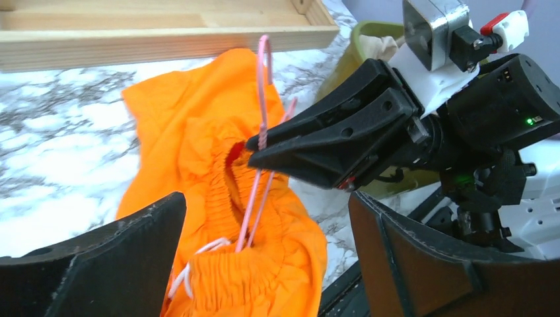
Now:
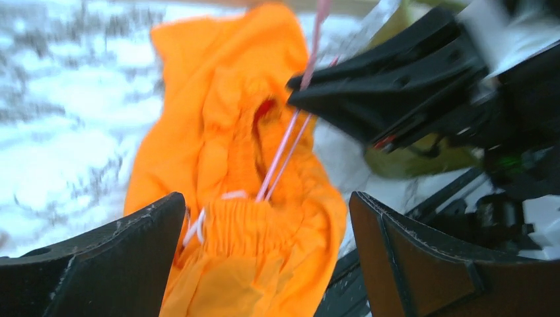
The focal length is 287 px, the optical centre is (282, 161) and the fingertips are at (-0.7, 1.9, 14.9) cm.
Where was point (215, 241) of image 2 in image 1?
[203, 297]
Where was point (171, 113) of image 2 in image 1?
[147, 168]
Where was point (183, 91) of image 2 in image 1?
[158, 145]
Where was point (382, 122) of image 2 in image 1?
[340, 166]
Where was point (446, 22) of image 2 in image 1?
[376, 73]
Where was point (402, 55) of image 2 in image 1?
[346, 104]
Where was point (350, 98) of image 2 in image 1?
[305, 151]
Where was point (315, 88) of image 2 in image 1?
[271, 147]
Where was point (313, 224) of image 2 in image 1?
[294, 262]
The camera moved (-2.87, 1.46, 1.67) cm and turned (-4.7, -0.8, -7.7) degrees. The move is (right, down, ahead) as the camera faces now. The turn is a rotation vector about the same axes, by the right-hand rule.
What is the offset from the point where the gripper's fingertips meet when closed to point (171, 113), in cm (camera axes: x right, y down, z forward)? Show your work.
Same point in image 1: (147, 168)
Lens distortion: small
With the camera's turn undone = (147, 168) rotated by (4.7, 0.8, 7.7) degrees = (153, 127)
Shift in x = 153 - 171 = -18 px
Pixels from centre = 153 - 282 = -129 px
Depth = (focal length * move right - pixels from centre * move ahead) / shift = (287 * (-2.87) - (-129) * 1.67) / (-18) = (-823.69 - (-215.43)) / (-18) = -608.26 / (-18) = 33.8 cm
Right of the camera: about -13.2 cm
Down from the camera: about -5.8 cm
From the fingertips = (right, down, depth) - fingertips = (-13.2, -5.8, 33.8) - (-0.7, 1.9, 14.9) = (-12.5, -7.7, 18.9) cm
Would the fingertips close on that exact spot? no
